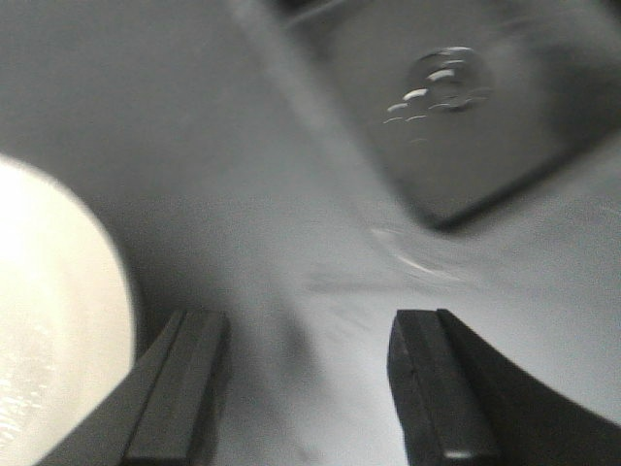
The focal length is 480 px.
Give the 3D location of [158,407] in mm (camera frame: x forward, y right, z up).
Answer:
(80, -25, -31)

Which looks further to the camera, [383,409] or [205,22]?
[205,22]

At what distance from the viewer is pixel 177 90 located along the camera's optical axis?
290 millimetres

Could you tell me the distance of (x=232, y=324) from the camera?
10.08 inches

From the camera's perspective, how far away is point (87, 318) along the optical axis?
24.5cm

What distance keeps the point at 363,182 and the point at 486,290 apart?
0.086 m

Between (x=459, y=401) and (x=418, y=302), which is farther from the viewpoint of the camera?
(x=418, y=302)

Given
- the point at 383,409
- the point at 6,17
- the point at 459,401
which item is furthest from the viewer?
the point at 6,17

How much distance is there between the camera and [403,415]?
3.84 inches

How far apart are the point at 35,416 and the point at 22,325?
0.045m

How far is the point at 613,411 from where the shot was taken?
240 mm

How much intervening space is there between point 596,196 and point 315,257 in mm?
167

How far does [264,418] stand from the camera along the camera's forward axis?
0.776 ft

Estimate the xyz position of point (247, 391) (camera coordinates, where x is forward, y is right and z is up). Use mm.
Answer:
(241, -31, -86)

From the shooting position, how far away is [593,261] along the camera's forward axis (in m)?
0.261

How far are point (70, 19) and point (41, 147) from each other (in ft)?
0.286

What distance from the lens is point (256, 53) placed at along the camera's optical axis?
0.971 ft

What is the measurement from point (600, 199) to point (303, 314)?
0.600 feet

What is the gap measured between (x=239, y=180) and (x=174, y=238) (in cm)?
4.9

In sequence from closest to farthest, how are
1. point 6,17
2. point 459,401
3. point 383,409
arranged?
point 459,401 < point 383,409 < point 6,17

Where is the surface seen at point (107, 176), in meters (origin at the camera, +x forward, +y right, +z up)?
(0.274, -0.115, 0.024)

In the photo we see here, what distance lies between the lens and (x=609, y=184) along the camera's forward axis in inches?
11.11
